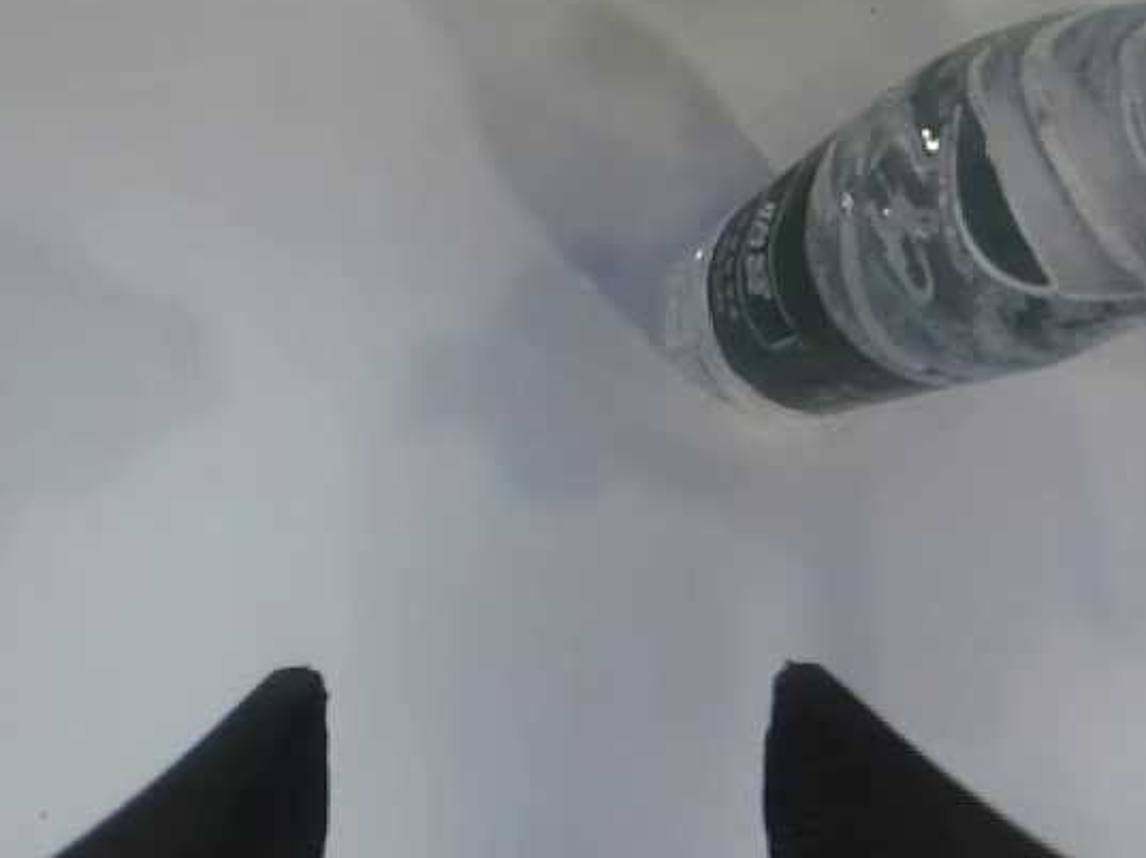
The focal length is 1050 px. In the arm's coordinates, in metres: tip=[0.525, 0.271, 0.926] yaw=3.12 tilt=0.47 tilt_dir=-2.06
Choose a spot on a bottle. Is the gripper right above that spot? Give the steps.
Bottle: at (933, 212)
Where the gripper would land: (409, 614)
Offset right in the picture ≈ 0.073 m
Offset up in the picture ≈ 0.077 m
Picture right, in the arm's axes = (cos(yaw), sin(yaw)) = (cos(3.12), sin(3.12)) = (-1.000, 0.022)
Picture up, in the arm's axes = (-sin(yaw), cos(yaw)) = (-0.022, -1.000)
Move = offset right * picture right + offset up * picture up = 0.073 * (-1.000, 0.022) + 0.077 * (-0.022, -1.000) = (-0.075, -0.075) m
Goal = tip + move = (0.525, 0.271) + (-0.075, -0.075) = (0.450, 0.196) m
Distance to move = sqrt((-0.075)^2 + (-0.075)^2) = 0.106 m
Lined up (within 0.02 m)? 0.106 >= 0.02, so no
